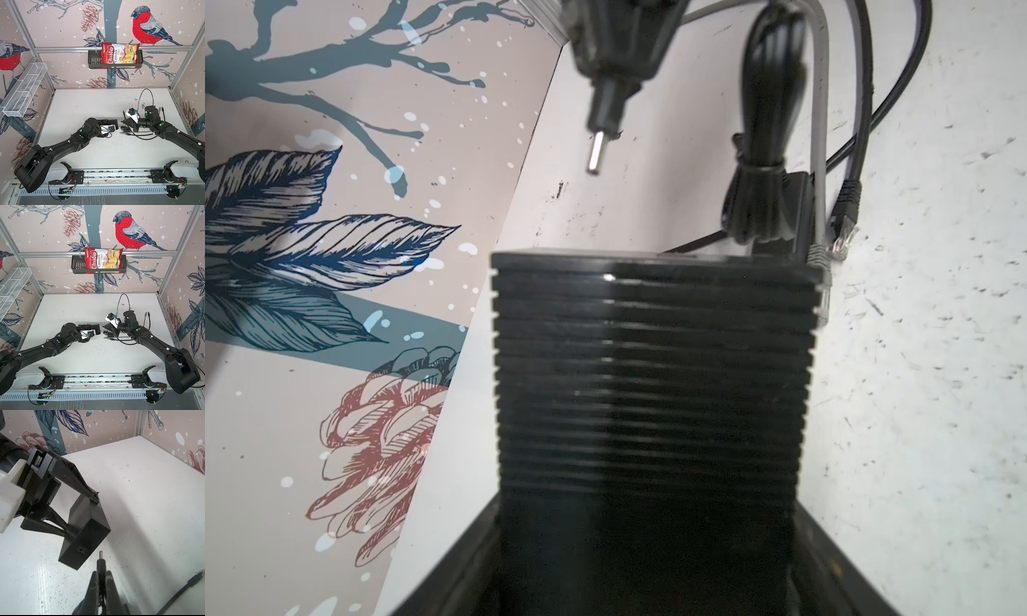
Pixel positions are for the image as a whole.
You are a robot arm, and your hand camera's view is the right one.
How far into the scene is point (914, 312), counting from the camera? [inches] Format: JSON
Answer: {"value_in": 6.3}
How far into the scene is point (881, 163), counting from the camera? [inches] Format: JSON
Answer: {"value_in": 7.5}
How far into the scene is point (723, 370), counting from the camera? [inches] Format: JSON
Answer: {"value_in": 2.7}
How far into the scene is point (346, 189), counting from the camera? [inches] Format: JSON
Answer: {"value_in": 18.8}
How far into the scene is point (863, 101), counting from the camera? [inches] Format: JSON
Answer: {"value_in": 7.9}
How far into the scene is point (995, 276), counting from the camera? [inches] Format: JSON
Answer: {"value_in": 5.6}
